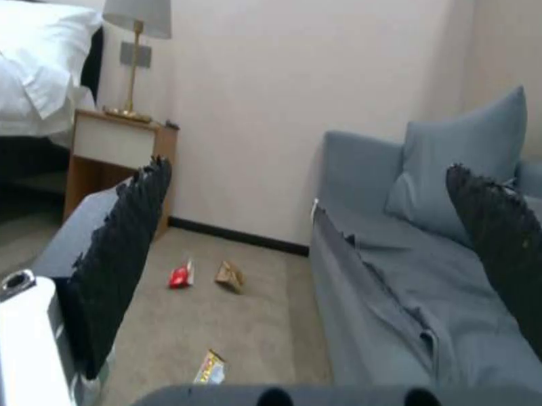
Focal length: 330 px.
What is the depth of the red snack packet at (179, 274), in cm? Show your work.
Actual size ≈ 9.5 cm
Endpoints: (169, 277), (193, 272)
Size in pixels = sqrt((193 - 169)^2 + (277 - 272)^2) = 25 px
Distance from the camera = focal length * actual size / size in pixels = 330 * 9.5 / 25 = 125.4 cm
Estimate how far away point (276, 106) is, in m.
1.941
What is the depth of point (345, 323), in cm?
77.3
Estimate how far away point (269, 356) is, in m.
1.017
